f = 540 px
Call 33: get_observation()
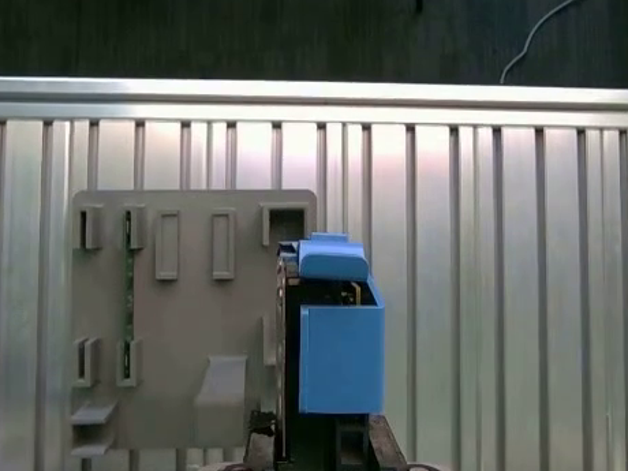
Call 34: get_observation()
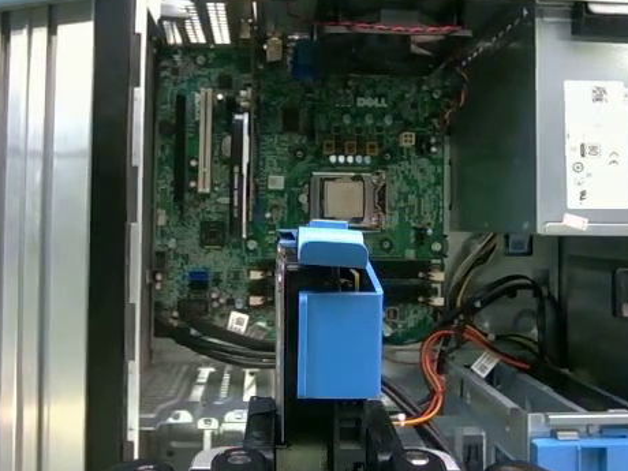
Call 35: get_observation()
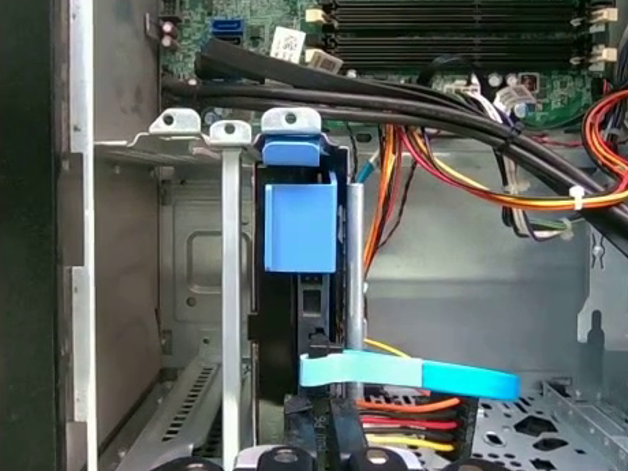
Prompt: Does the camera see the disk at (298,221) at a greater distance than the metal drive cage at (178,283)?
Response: No.

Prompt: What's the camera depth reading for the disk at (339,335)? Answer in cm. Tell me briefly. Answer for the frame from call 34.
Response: 12.5 cm from the camera.

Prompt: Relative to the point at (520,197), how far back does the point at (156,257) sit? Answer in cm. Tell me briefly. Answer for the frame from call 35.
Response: by 8.1 cm

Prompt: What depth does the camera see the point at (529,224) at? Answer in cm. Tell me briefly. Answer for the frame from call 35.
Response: 26.4 cm or so.

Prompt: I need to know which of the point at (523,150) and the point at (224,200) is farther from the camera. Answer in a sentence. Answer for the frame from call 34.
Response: The point at (224,200) is further away.

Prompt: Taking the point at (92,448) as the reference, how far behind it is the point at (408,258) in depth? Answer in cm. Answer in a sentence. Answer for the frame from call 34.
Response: The point at (408,258) is 17.3 cm farther back.

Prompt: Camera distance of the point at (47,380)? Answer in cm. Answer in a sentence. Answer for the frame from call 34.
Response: It's roughly 45.4 cm from the lens.

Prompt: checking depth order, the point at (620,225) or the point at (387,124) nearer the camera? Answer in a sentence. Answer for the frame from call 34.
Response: The point at (620,225) is nearer the lens.

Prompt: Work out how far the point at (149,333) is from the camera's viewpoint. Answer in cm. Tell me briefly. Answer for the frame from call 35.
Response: 28.3 cm, roughly.

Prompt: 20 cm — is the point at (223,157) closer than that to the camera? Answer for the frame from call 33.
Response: No.

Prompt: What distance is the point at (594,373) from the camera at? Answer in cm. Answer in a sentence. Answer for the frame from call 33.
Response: It's roughly 50.2 cm from the lens.

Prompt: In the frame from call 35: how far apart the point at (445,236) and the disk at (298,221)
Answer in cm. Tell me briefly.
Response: Approximately 17.9 cm.

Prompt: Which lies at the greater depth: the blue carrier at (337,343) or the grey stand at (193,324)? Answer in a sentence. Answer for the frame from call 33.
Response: The grey stand is more distant.

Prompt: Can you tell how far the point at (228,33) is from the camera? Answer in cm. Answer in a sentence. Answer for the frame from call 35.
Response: It's about 28.7 cm away.

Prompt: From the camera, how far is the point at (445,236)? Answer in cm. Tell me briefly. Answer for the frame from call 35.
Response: Approximately 31.8 cm.

